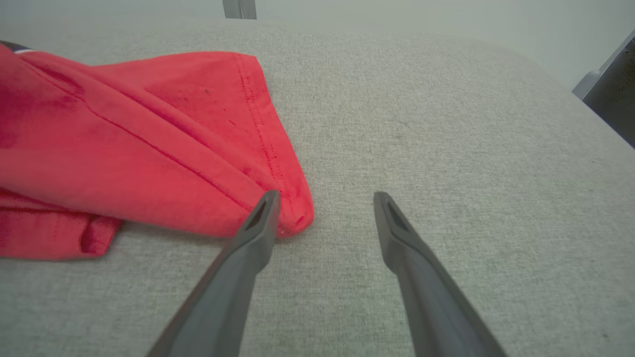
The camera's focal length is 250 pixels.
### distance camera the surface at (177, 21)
roughly 279 millimetres

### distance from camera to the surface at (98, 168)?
roughly 109 millimetres

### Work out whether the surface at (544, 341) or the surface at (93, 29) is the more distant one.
the surface at (93, 29)

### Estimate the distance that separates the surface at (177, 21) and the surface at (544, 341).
roughly 408 millimetres

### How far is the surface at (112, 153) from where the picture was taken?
roughly 115 millimetres

